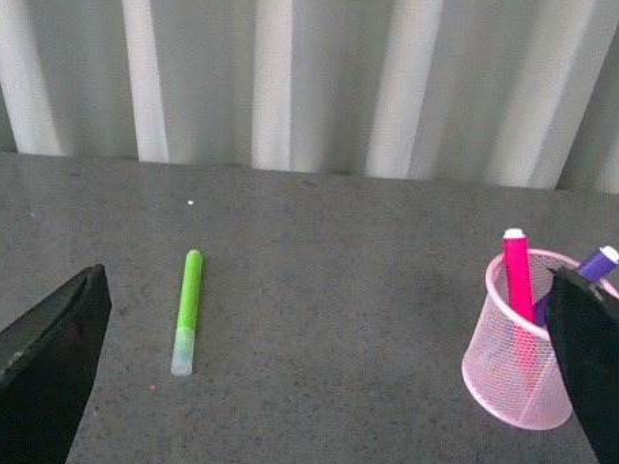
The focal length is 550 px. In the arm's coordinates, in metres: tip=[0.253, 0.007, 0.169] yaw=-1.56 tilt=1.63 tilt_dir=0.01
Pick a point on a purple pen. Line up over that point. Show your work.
Purple pen: pixel (604, 259)
Where the gripper would land: below the image
Offset right in the image: about 0.206 m
Offset up in the image: about 0.200 m
Image right, in the arm's axes = (cos(yaw), sin(yaw)) = (cos(-1.56), sin(-1.56)) = (0.011, -1.000)
Image up, in the arm's axes = (-sin(yaw), cos(yaw)) = (1.000, 0.011)
Move = offset right * image right + offset up * image up = 0.206 * (0.011, -1.000) + 0.200 * (1.000, 0.011) = (0.202, -0.204) m
Goal = tip + move = (0.253, 0.007) + (0.202, -0.204) = (0.455, -0.197) m
Length of the move = sqrt(0.202^2 + (-0.204)^2) = 0.287 m
Lined up to begin with (within 0.02 m)? 0.287 >= 0.02, so no
